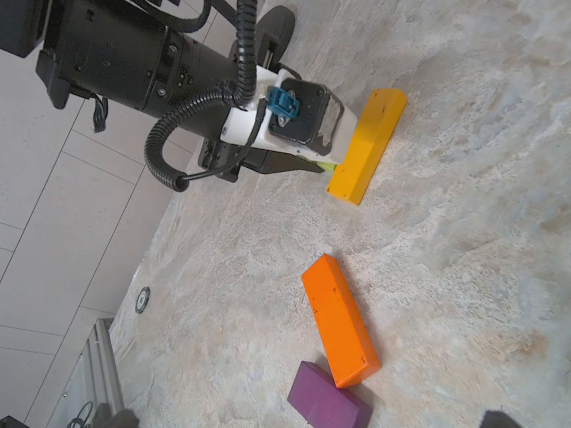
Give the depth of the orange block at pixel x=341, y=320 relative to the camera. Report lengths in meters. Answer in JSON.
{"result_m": 0.239}
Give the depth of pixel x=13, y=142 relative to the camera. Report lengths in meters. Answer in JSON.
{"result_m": 0.586}
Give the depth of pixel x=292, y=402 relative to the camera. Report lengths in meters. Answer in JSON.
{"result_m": 0.248}
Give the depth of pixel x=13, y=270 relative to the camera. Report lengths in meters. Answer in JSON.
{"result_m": 0.627}
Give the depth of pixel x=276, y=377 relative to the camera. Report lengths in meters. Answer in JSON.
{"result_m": 0.288}
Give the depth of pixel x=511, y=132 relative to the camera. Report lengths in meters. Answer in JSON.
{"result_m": 0.209}
